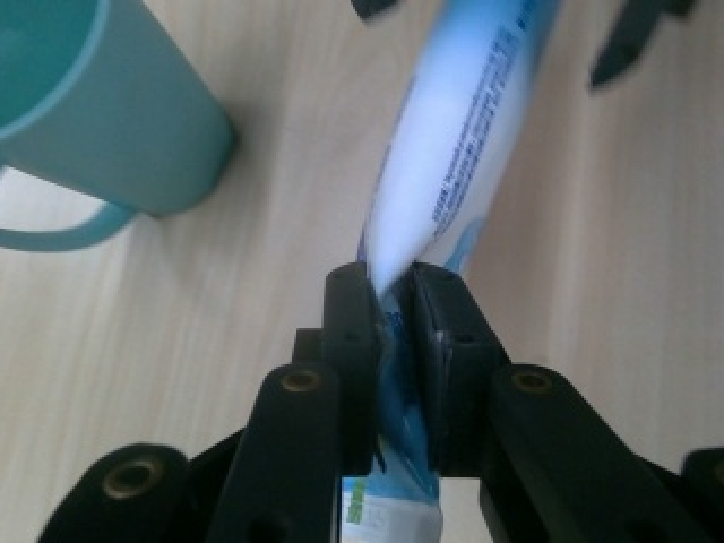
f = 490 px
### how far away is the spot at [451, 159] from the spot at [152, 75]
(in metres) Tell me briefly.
A straight line from the spot at [152, 75] to the spot at [451, 159] would be 0.133m long.

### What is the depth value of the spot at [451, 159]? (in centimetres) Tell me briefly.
The spot at [451, 159] is at a depth of 9.9cm.

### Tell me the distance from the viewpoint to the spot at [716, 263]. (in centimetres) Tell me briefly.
In this image, the depth of the spot at [716, 263] is roughly 19.1cm.

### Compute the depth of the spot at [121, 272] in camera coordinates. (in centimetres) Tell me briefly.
The spot at [121, 272] is at a depth of 25.5cm.

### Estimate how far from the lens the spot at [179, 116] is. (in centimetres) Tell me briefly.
Measured from the camera, the spot at [179, 116] is 20.2cm away.

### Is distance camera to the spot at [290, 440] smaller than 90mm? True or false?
True.

